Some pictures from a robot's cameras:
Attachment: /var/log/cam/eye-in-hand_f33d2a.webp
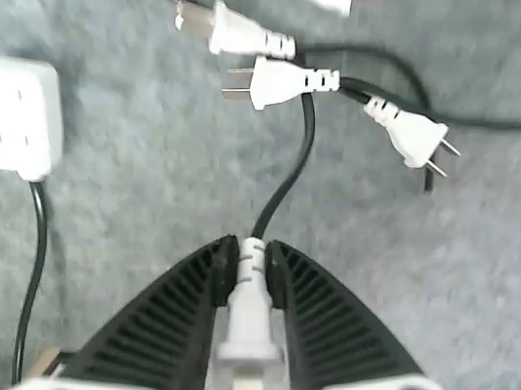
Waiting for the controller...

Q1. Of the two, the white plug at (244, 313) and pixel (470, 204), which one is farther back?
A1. pixel (470, 204)

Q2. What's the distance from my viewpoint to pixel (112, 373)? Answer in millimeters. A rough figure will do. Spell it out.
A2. eighty-three millimetres

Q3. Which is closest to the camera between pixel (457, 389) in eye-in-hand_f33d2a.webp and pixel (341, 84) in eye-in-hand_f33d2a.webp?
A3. pixel (341, 84) in eye-in-hand_f33d2a.webp

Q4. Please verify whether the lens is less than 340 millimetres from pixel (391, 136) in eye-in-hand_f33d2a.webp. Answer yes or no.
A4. yes

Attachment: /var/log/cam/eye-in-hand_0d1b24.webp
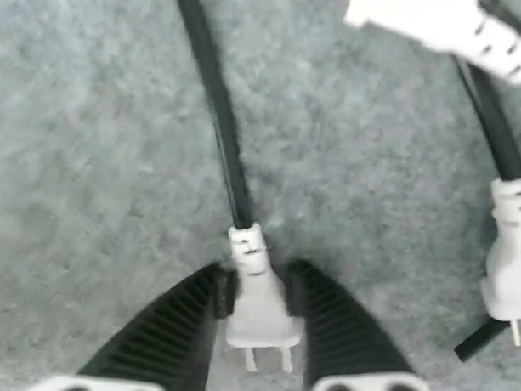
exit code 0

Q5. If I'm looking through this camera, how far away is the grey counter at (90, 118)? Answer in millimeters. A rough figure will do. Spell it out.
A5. one hundred thirteen millimetres

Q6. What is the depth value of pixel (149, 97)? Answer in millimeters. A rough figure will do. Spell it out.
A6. one hundred seven millimetres

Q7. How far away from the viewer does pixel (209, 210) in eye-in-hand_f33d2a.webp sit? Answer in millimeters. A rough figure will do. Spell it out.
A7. two hundred forty-four millimetres

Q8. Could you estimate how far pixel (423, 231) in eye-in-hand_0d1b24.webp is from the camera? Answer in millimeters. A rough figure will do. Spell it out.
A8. one hundred thirteen millimetres

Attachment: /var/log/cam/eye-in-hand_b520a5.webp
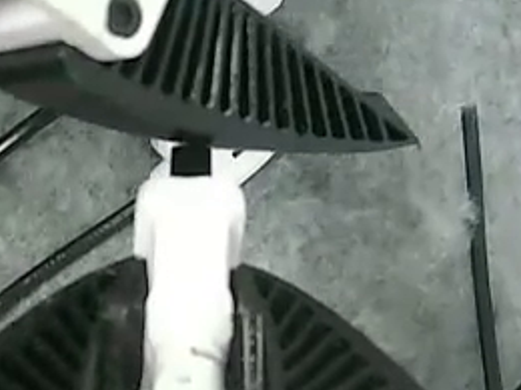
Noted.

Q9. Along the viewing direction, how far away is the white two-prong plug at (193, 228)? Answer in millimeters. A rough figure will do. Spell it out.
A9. one hundred thirty-two millimetres

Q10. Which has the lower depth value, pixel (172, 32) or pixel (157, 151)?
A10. pixel (172, 32)

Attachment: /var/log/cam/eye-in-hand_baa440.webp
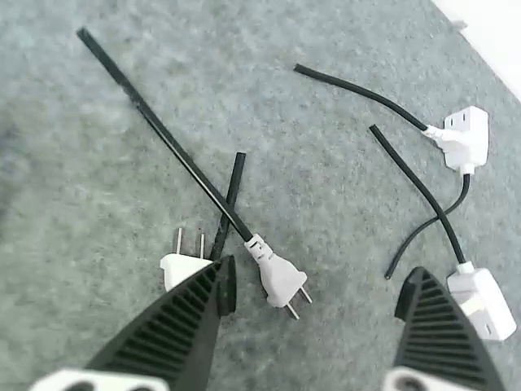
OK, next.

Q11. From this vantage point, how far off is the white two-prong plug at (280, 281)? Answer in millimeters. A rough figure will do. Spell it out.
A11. two hundred millimetres

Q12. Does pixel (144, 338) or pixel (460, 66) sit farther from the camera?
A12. pixel (460, 66)

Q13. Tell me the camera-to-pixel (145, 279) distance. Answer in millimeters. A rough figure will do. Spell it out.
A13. one hundred seventy-four millimetres

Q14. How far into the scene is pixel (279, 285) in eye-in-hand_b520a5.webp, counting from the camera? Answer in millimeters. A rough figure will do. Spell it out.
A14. one hundred twenty-eight millimetres

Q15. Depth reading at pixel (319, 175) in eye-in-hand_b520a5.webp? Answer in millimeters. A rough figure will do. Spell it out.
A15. two hundred ninety-nine millimetres

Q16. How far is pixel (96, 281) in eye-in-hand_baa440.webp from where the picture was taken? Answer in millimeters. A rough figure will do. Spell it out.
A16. one hundred sixty-four millimetres

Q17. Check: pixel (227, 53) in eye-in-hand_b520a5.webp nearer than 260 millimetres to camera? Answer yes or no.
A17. yes

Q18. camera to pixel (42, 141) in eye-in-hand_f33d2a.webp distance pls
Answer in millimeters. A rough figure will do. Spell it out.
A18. two hundred fourteen millimetres

